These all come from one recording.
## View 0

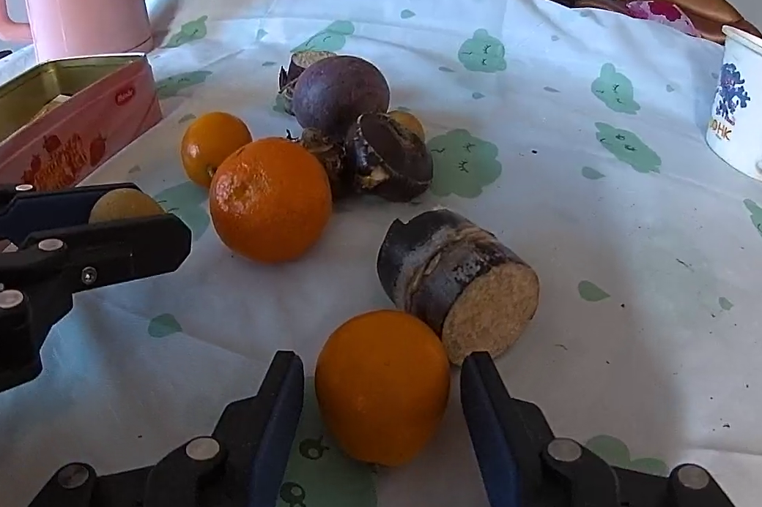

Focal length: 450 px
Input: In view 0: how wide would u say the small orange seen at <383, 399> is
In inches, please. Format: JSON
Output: {"answer_in": 1.3}
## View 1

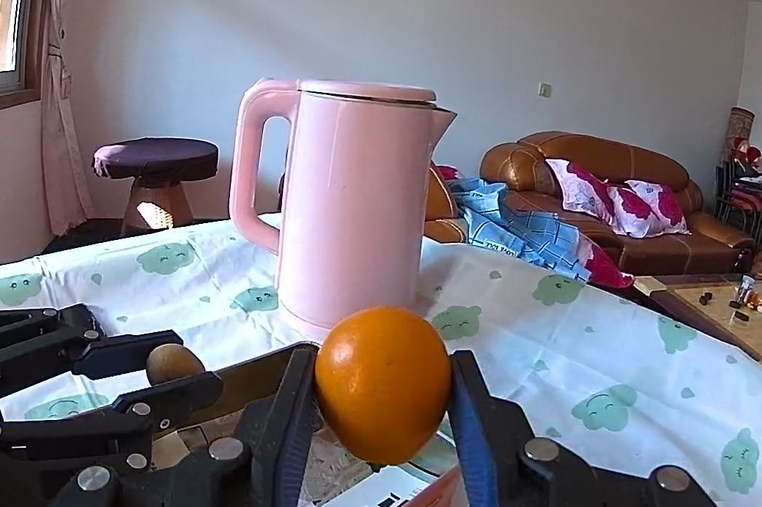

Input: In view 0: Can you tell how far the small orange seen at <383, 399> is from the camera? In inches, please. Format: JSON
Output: {"answer_in": 3.8}
